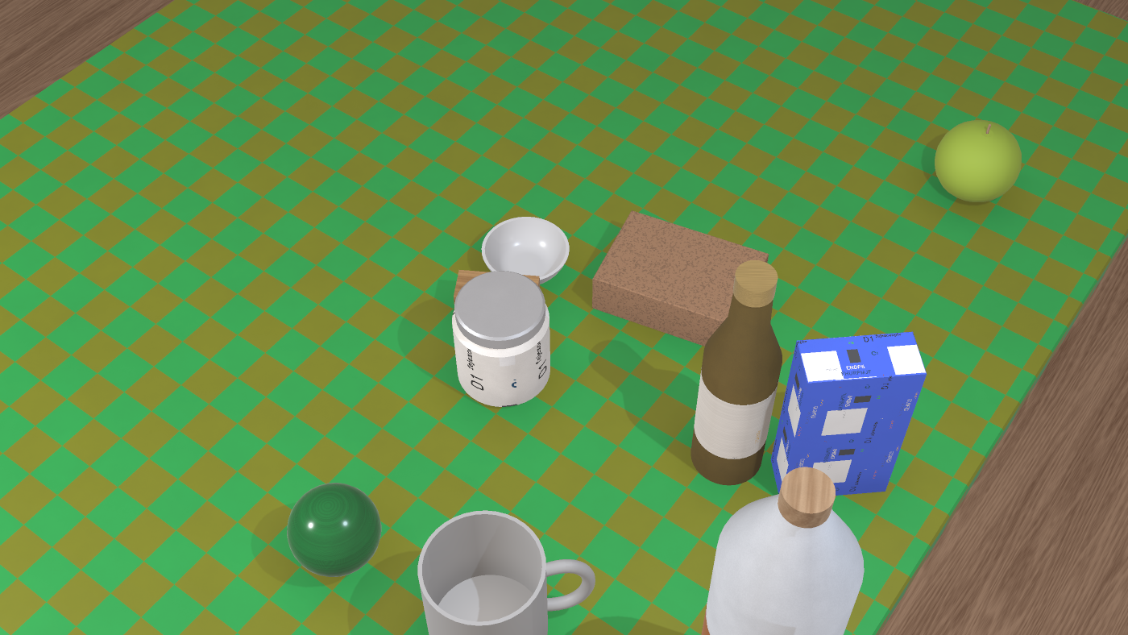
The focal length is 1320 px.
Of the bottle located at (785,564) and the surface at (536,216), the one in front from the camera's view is the bottle located at (785,564).
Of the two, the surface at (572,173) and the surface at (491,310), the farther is the surface at (572,173).
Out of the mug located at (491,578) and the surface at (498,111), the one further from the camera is the surface at (498,111).
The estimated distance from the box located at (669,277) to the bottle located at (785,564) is 47 cm.
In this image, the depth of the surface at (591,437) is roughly 113 cm.
